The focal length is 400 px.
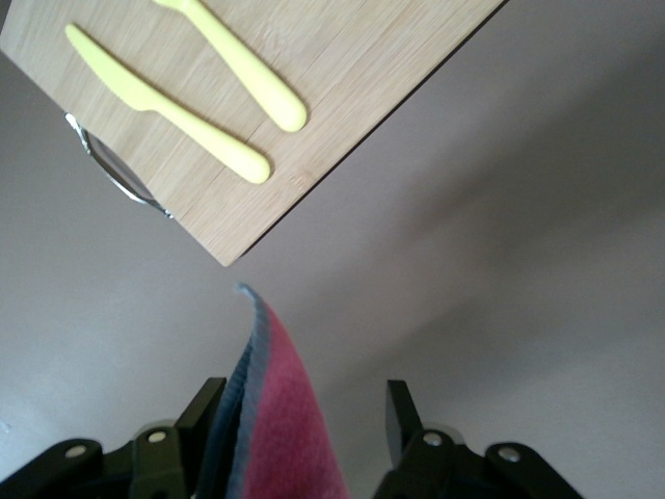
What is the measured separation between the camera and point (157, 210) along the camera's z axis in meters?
0.34

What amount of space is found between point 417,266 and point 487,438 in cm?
17.8

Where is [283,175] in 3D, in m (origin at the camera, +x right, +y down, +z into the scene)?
(-0.037, -0.054, 0.287)

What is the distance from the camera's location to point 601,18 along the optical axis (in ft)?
0.70

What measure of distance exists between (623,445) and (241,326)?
0.34m

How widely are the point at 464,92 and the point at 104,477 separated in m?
0.25

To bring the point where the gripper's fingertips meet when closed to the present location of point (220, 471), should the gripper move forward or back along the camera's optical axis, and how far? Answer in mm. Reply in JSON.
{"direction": "back", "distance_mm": 41}

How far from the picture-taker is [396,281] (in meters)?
0.31

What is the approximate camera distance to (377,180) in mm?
282

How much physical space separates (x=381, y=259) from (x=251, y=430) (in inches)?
7.63

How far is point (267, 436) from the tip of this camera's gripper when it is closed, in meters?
0.03

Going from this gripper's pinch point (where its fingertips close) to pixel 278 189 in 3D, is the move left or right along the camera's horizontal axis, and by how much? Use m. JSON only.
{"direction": "left", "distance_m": 0.030}

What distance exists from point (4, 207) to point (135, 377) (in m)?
0.21

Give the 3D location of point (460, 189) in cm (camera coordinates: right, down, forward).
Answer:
(8.5, -4.1, 27.0)

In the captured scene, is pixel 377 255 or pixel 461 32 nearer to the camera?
pixel 461 32

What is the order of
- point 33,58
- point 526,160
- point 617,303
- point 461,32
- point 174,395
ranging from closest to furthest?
1. point 461,32
2. point 526,160
3. point 617,303
4. point 33,58
5. point 174,395

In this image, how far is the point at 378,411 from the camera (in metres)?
0.37

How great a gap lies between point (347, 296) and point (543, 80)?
201 millimetres

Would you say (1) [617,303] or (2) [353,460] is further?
(2) [353,460]

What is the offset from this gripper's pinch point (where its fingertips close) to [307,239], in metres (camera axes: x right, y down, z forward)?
(-0.011, -0.069, 0.152)

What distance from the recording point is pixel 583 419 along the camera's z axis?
321 mm

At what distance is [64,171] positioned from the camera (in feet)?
1.13

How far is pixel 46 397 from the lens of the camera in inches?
19.66

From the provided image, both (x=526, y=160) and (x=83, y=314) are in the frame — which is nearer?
(x=526, y=160)

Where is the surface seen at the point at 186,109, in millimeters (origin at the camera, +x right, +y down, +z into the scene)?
(-106, -101, 285)

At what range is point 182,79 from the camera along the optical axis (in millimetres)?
276

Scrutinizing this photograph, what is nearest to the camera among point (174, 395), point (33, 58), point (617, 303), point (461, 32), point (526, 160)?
point (461, 32)
